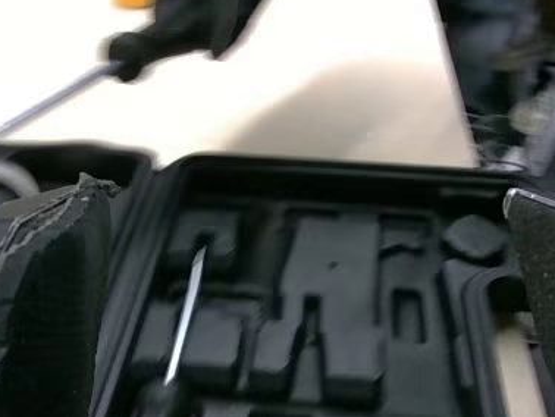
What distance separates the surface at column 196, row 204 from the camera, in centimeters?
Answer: 28.1 cm.
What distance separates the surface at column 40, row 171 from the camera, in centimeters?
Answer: 29.6 cm.
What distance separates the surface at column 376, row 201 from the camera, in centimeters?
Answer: 29.2 cm.
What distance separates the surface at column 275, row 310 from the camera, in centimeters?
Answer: 24.2 cm.
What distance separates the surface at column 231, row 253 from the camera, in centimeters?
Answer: 25.4 cm.
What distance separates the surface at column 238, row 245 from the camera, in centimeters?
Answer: 26.5 cm.
